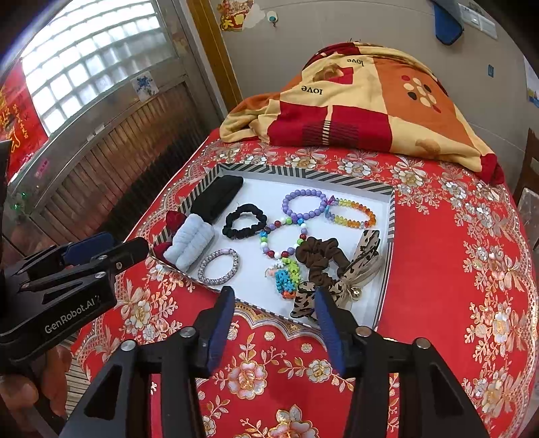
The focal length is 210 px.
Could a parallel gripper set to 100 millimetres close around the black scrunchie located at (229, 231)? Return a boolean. true
